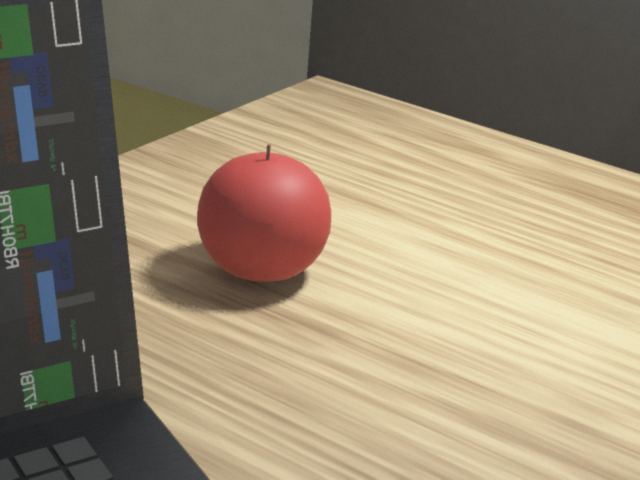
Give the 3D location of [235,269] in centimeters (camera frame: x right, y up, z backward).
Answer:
(-5.2, -1.8, -74.2)

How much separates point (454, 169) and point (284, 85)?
2.160 m

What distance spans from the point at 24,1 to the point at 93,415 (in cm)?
20.5

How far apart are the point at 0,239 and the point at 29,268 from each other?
0.021m

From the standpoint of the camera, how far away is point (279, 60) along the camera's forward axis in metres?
3.058

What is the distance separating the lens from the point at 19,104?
1.849 ft

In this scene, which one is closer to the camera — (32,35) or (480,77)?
(32,35)

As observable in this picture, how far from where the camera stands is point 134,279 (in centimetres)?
75.8

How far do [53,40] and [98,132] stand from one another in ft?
0.161

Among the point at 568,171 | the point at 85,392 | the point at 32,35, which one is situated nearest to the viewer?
the point at 32,35

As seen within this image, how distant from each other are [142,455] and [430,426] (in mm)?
156

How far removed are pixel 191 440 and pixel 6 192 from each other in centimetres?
15.6

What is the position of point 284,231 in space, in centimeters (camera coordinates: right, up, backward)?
(-2.1, 0.5, -72.4)

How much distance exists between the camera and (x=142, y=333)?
27.65 inches

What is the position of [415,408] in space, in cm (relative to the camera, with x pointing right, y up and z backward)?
(5.2, -9.1, -65.6)

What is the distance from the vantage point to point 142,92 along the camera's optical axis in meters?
3.304

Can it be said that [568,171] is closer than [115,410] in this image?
No

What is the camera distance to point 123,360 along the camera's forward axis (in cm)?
61.6

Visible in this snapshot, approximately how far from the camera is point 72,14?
1.868 ft

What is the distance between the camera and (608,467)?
0.622 meters

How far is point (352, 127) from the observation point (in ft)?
3.331

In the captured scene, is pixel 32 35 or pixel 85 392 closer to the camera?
pixel 32 35

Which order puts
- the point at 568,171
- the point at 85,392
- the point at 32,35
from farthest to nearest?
1. the point at 568,171
2. the point at 85,392
3. the point at 32,35
